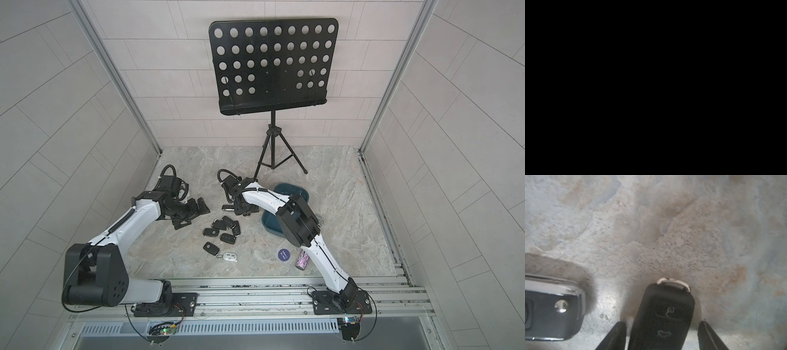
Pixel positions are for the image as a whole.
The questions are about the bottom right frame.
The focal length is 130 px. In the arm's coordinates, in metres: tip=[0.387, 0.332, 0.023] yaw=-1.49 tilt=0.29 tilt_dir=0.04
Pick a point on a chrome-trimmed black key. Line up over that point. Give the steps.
Chrome-trimmed black key: at (529, 305)
Where the gripper would land: (662, 320)
Offset right in the picture ≈ -0.075 m
Offset up in the picture ≈ 0.024 m
Picture right, in the arm's axes = (cos(yaw), sin(yaw)) = (cos(-1.49), sin(-1.49)) = (0.081, -0.997)
Picture up, in the arm's axes = (-sin(yaw), cos(yaw)) = (0.997, 0.081)
Move = offset right * picture right + offset up * picture up = -0.075 * (0.081, -0.997) + 0.024 * (0.997, 0.081) = (0.018, 0.077) m
Goal = tip + move = (0.387, 0.332) + (0.018, 0.077) = (0.405, 0.409) m
Distance to move = sqrt(0.018^2 + 0.077^2) = 0.079 m
Already lined up (within 0.02 m)? 0.079 >= 0.02, so no
